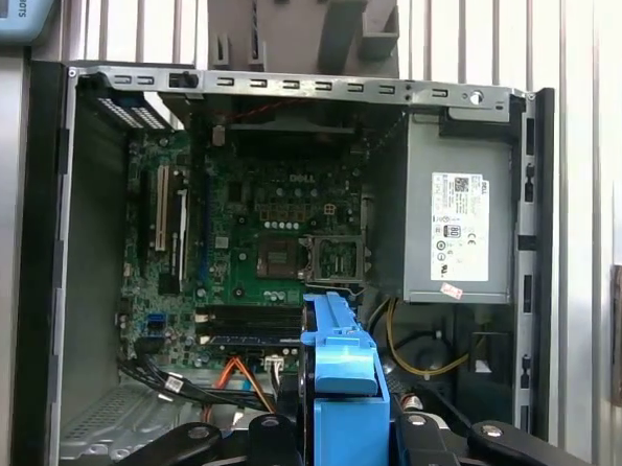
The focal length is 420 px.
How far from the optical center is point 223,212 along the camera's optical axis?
0.430m

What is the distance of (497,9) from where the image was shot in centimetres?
47.6

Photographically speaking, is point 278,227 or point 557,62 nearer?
point 278,227

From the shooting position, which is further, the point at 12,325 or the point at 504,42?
the point at 504,42

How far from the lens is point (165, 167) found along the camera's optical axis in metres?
0.415

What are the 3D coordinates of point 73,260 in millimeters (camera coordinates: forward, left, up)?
(309, 179, -21)

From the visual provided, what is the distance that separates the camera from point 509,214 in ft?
0.987

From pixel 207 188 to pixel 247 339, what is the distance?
15.7cm

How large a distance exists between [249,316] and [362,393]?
31.4 cm

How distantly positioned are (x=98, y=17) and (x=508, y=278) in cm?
48.6

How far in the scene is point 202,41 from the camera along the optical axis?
454 mm

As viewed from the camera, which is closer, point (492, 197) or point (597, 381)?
point (492, 197)

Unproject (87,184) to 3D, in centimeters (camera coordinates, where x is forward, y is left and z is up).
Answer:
(33.0, 18.0, 3.9)

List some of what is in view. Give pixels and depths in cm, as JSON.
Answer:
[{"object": "disk", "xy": [343, 367], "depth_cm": 12.2}]

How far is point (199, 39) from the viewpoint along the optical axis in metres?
0.454

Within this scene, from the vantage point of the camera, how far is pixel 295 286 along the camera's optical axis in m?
0.431

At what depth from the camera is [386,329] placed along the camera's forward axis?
1.416 ft

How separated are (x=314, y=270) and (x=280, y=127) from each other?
0.175 m
